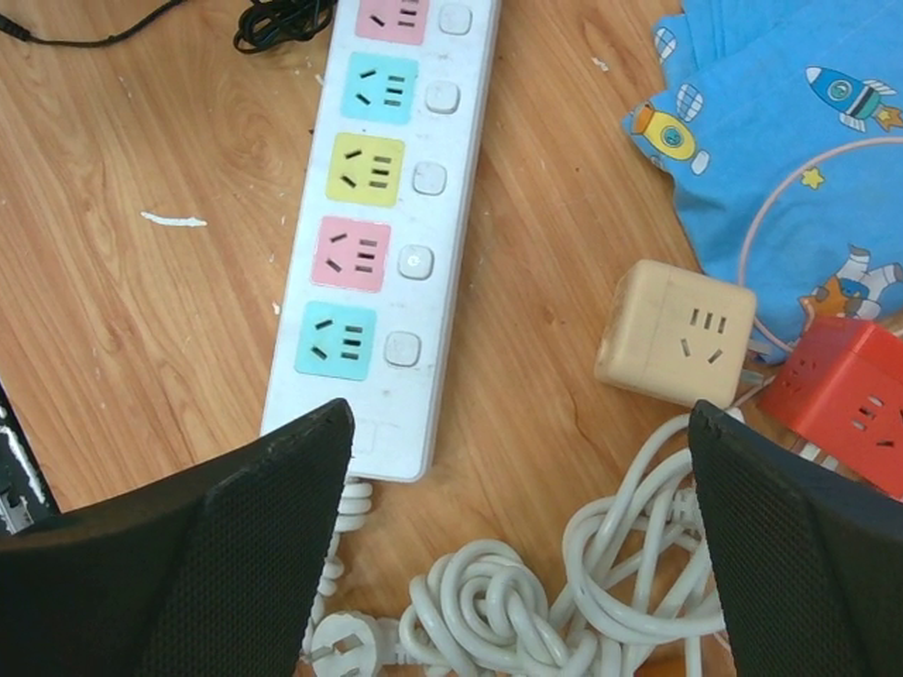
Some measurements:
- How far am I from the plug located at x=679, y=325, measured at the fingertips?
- roughly 0.136 m
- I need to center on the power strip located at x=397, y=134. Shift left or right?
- left
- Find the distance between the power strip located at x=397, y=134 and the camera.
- roughly 0.295 m
